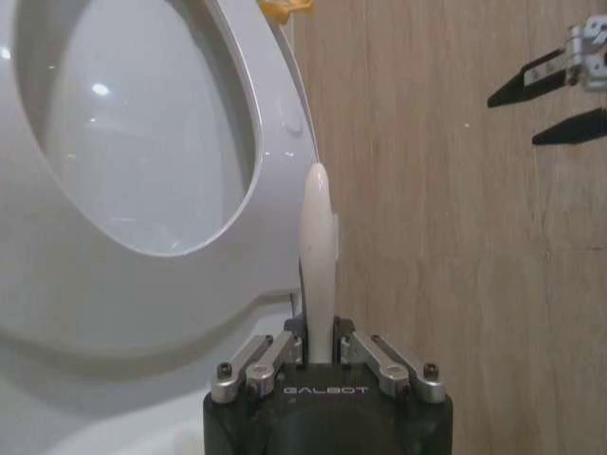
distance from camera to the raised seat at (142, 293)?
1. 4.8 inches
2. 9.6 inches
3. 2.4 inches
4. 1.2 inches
2
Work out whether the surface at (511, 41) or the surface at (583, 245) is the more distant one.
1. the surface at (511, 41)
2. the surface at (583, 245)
1
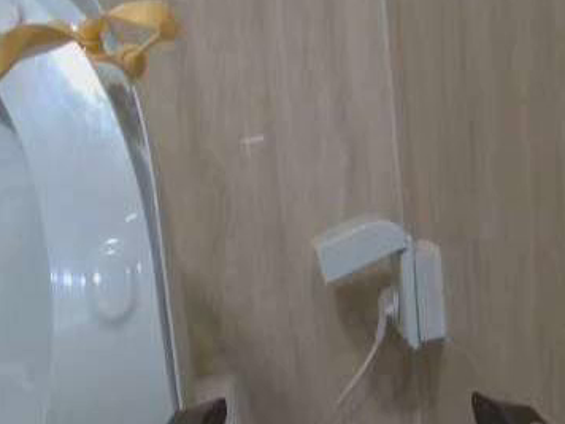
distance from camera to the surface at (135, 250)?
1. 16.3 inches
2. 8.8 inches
1
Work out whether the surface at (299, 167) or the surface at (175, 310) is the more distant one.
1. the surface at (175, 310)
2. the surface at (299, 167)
2
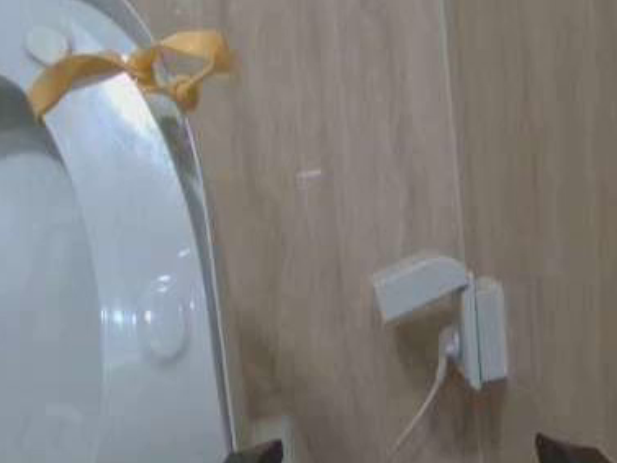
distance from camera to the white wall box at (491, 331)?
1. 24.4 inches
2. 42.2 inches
1
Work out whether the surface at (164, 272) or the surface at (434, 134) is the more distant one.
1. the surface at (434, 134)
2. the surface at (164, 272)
1
